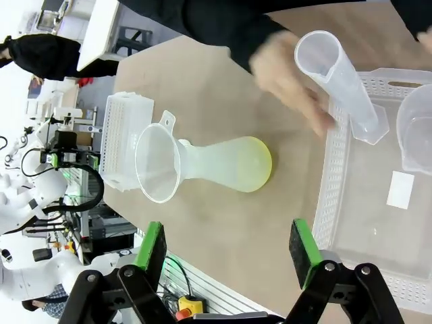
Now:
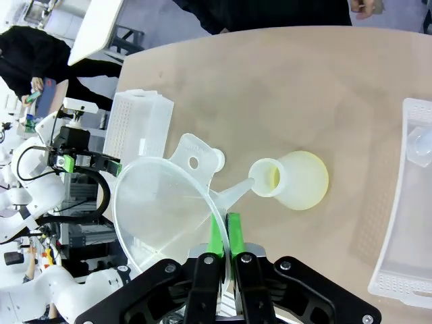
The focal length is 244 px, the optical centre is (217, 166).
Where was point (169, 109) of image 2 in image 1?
[151, 107]
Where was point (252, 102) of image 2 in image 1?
[210, 94]
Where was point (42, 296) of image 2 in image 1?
[51, 276]
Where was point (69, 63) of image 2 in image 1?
[78, 69]
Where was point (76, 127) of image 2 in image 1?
[65, 130]
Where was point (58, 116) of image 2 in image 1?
[51, 122]
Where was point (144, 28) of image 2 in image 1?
[151, 27]
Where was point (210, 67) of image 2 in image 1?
[180, 66]
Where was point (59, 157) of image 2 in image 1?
[47, 156]
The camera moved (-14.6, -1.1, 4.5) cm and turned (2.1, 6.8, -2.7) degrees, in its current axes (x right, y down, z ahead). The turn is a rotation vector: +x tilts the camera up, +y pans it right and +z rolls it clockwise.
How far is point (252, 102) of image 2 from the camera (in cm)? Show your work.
Match in image 1: (210, 94)
Lens distortion: small
Without the rotation = (210, 94) rotated by (-2.1, -6.8, 2.7) degrees = (184, 102)
Shift in x = 184 - 252 = -68 px
Pixels from centre = 184 - 217 = -33 px
Depth = (focal length * move right - pixels from centre * move ahead) / shift = (244 * (-14.6) - (-33) * 4.5) / (-68) = (-3562.4 - (-148.5)) / (-68) = -3413.9 / (-68) = 50.2 cm
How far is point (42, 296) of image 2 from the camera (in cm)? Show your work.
Match in image 1: (51, 276)
Lens distortion: too large to triangulate
Depth by eye ~ 49.9 cm
